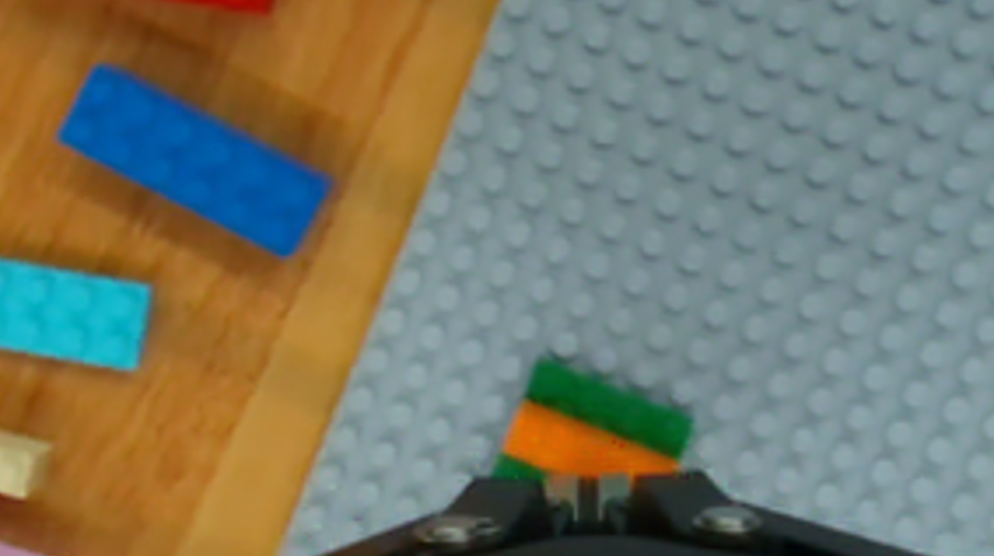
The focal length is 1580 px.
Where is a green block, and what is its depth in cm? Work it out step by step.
Location: (575, 393)
Endpoints: (534, 377), (687, 439)
Span in pixels = √((687 - 534)² + (439 - 377)²) = 165 px
Physical span ≈ 3.1 cm
Distance = focal length × physical span / span in pixels = 1580 × 3.1 / 165 = 29.7 cm
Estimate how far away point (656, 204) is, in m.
0.295
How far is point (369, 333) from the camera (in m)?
0.299
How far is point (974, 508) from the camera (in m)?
0.295
